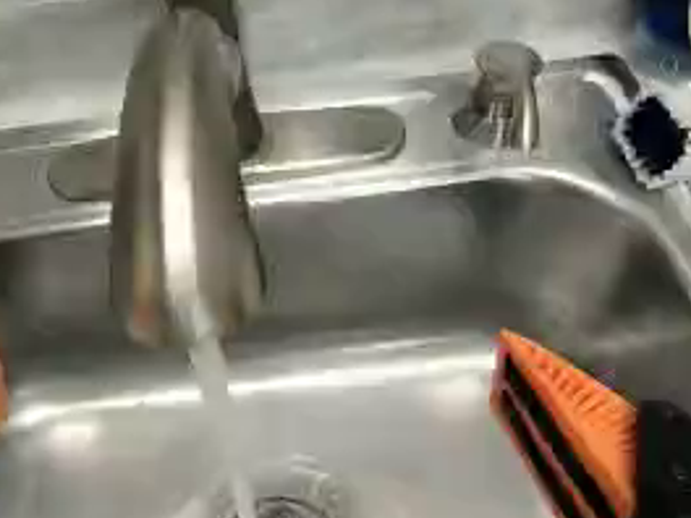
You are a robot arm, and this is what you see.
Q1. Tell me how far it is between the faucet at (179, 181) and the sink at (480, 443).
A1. 44.2 cm

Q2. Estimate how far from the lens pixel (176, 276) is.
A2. 18.4 cm

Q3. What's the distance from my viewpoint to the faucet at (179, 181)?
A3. 18.6 cm

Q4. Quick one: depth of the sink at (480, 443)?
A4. 55.9 cm

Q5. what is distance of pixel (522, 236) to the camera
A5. 48.3 cm

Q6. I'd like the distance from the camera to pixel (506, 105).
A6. 44.4 cm

